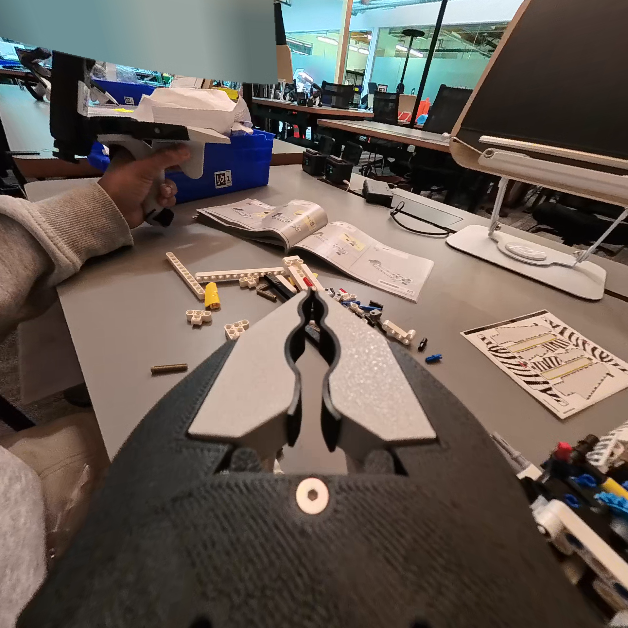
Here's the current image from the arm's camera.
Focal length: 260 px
Is the camera more than 29 inches away from point 584,1? True or false? False
Is the camera more than 6 inches away from point 174,370? True or false? True
Is the camera more than 5 inches away from point 34,265? True or false? True
